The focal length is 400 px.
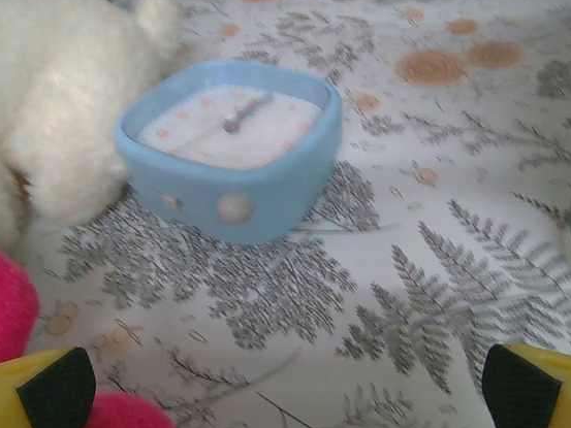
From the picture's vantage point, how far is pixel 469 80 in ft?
0.797

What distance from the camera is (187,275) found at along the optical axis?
0.590 feet

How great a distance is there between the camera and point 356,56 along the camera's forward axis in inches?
10.77

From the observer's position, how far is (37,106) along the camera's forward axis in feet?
0.570

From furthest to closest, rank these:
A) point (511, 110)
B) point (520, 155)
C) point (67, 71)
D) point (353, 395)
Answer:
point (511, 110) > point (520, 155) > point (67, 71) > point (353, 395)

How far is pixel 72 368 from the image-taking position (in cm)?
8.7

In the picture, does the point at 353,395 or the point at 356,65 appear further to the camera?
the point at 356,65

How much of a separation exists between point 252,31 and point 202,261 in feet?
0.683

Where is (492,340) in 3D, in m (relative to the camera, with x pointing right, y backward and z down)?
(0.076, -0.147, 0.047)

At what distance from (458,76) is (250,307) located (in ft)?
0.621

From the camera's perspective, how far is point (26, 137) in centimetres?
17.8

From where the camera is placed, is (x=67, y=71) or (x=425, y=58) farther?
(x=425, y=58)

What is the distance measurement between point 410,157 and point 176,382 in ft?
0.501

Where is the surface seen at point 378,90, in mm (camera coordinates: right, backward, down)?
(57, -247, -76)

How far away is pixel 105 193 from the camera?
0.643 feet

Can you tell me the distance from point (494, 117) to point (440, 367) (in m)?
0.145

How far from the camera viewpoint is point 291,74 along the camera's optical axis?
20.5cm

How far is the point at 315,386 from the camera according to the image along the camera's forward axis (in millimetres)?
144

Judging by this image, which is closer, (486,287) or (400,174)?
(486,287)

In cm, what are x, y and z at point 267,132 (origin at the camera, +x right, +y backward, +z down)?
(-0.8, -18.5, -3.7)

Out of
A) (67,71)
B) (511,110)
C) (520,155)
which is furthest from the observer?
(511,110)

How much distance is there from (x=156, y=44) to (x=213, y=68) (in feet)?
0.116

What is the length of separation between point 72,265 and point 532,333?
0.652ft
